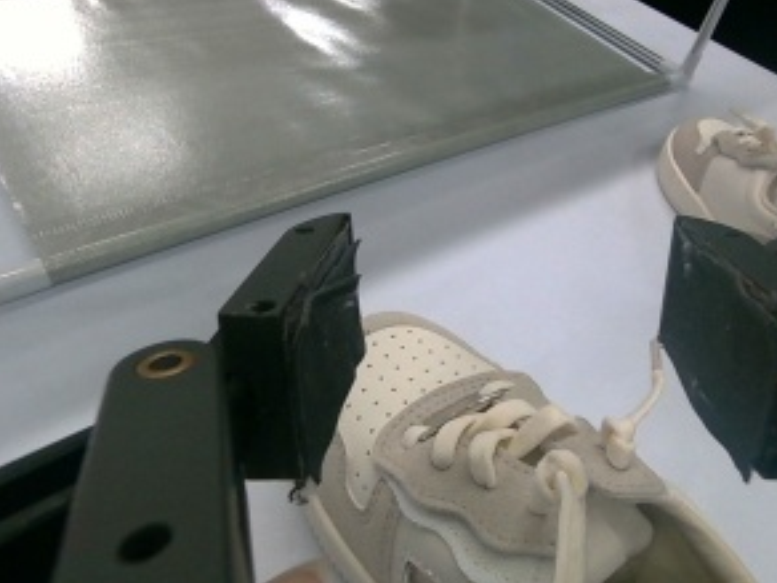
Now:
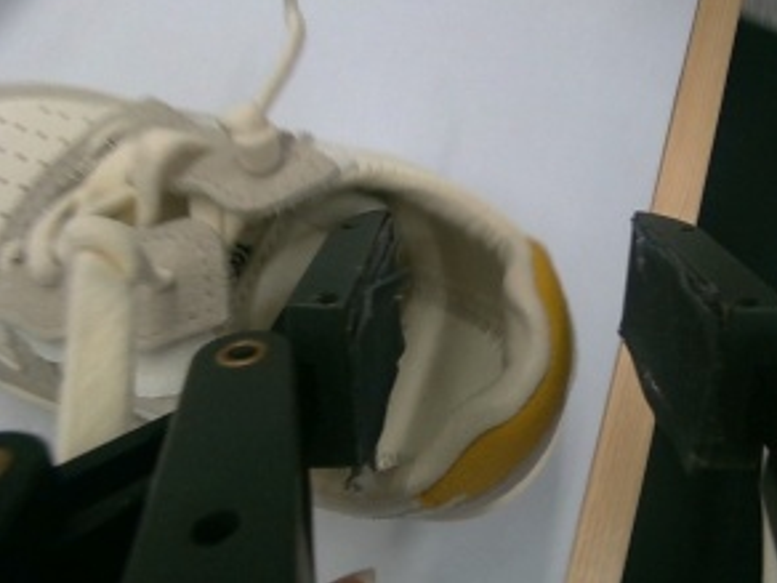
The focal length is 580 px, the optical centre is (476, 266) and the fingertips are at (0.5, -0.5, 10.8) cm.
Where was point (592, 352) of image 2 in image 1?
out of view
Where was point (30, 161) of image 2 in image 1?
[431, 375]
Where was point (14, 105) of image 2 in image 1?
[431, 335]
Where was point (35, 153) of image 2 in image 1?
[435, 372]
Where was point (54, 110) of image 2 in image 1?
[453, 350]
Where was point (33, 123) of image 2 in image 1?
[439, 352]
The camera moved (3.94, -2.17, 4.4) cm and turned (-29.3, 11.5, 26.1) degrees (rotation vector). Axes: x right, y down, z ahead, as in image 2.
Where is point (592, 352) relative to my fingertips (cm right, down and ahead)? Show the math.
Match in image 1: out of view, so can't triangulate
Estimated depth ≈ 16.7 cm
Right of the camera = (x - centre x) × depth / focal length = (592 - 476) × 16.7 / 580 = 3.3 cm
Down from the camera = (y - centre y) × depth / focal length = (352 - 266) × 16.7 / 580 = 2.5 cm
Offset = (right, down, depth) - fingertips = (3.3, 2.5, 16.7) - (0.5, -0.5, 10.8) = (2.8, 3.0, 5.9) cm
Is that point where the fingertips would close? no
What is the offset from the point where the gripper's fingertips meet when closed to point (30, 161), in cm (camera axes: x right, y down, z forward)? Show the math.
Match in image 1: (431, 375)
Lens distortion: small
With the camera's turn undone = (431, 375) rotated by (29.3, -11.5, -26.1) degrees = (295, 117)
Shift in x = 295 - 30 = 265 px
Pixels from centre = 295 - 476 = -181 px
Depth = (focal length × move right - pixels from centre × move ahead) / shift = (580 × 3.94 - (-181) × 4.4) / 265 = (2285.2 - (-796.4)) / 265 = 3081.6 / 265 = 11.6 cm
Right of the camera = (x - centre x) × depth / focal length = (30 - 476) × 11.6 / 580 = -8.9 cm
Down from the camera = (y - centre y) × depth / focal length = (161 - 266) × 11.6 / 580 = -2.1 cm
Offset = (right, down, depth) - fingertips = (-8.9, -2.1, 11.6) - (0.5, -0.5, 10.8) = (-9.4, -1.6, 0.8) cm
Is that point where the fingertips would close? no
